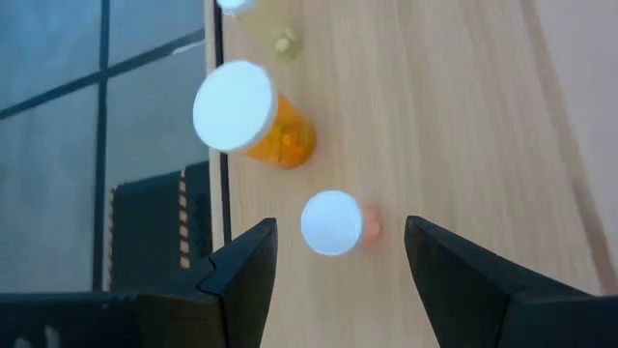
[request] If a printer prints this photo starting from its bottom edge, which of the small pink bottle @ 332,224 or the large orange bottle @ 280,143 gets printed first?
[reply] the small pink bottle
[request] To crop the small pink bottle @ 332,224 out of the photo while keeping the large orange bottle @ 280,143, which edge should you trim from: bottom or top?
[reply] bottom
